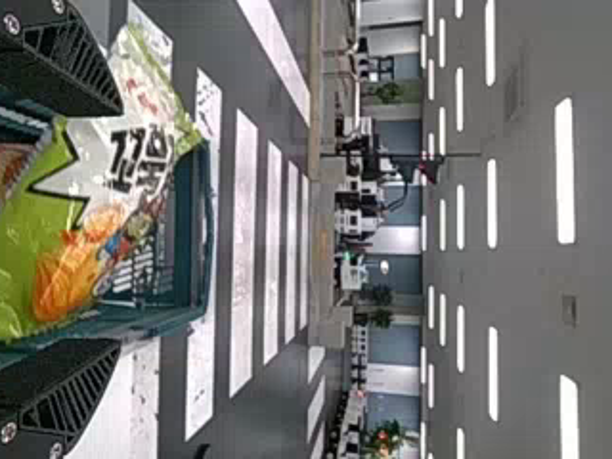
Does the point at (611,261) or the point at (415,421) sit farther from the camera? Tell me briefly. The point at (415,421), by depth.
What's the spatial distance between the point at (611,261) and the point at (276,201), in meters? Tell me briefly. Somewhere around 2.88 m.
Given the point at (463,314) and the point at (582,259), return the one closer to the camera. Tell me briefly. The point at (582,259) is in front.
From this vantage point, how far off is the point at (245,35), in meters? Tell me briefly. Looks like 3.40 m.
The point at (276,201) — depth, in meters? Tell me briefly. About 4.45 m.
